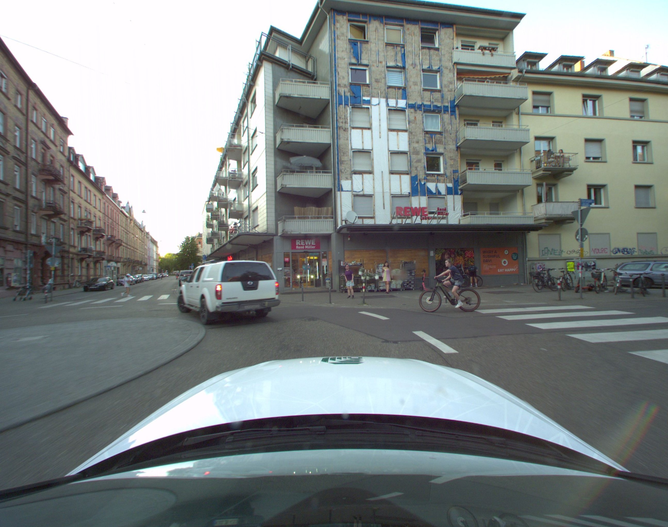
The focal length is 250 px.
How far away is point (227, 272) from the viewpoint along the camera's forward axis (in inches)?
255

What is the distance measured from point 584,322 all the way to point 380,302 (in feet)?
19.3

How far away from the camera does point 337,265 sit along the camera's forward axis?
1482 centimetres

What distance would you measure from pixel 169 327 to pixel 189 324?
1.42 feet

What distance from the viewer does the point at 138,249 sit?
78.7 meters

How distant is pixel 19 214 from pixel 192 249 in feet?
180

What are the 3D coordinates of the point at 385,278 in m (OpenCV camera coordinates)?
(2.53, 0.89, 13.55)

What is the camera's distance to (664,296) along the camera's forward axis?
32.9 ft

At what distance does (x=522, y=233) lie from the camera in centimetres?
1657

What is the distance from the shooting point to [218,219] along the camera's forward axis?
34623mm

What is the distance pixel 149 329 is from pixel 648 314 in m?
13.2

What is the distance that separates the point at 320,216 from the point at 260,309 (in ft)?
28.3

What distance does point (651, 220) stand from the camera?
1810 cm

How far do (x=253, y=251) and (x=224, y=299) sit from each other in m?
14.4

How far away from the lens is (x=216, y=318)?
6.57 meters

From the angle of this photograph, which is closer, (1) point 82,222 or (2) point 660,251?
(2) point 660,251

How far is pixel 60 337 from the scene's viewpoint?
5413 millimetres

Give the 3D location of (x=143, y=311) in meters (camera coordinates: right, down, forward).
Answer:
(-7.74, 1.94, 9.91)

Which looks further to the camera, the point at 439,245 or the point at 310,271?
the point at 310,271

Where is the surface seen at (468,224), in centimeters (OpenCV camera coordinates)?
(722, -205, 1386)

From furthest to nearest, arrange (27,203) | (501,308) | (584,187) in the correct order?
1. (27,203)
2. (584,187)
3. (501,308)

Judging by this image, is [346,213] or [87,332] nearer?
[87,332]

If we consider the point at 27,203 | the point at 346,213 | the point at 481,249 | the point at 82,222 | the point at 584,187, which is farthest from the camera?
the point at 82,222
